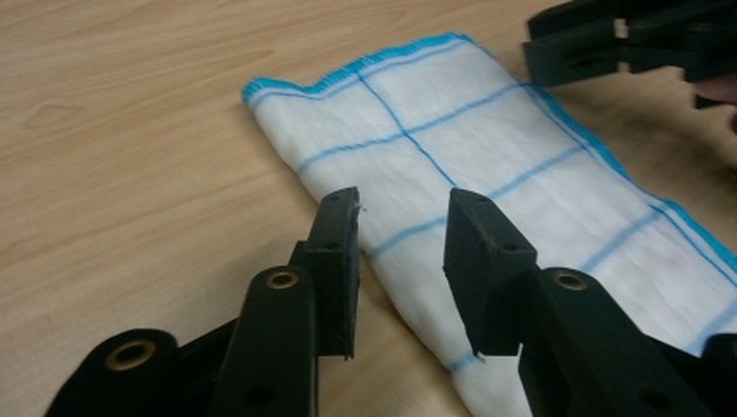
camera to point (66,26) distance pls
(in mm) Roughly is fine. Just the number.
185
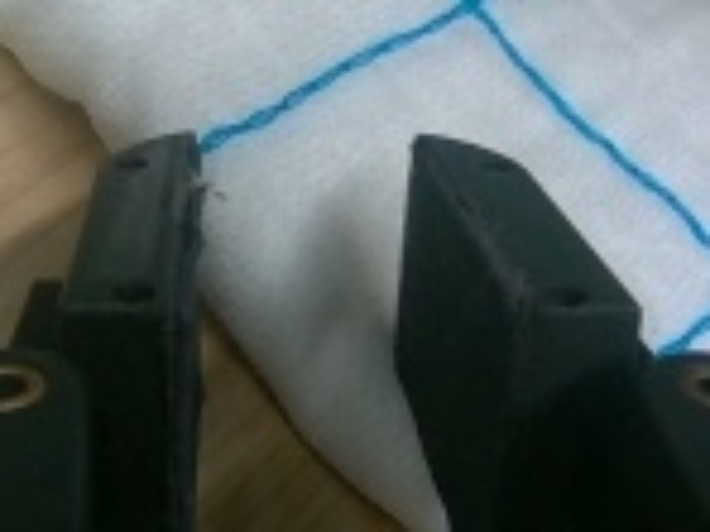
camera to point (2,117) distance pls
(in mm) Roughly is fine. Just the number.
115
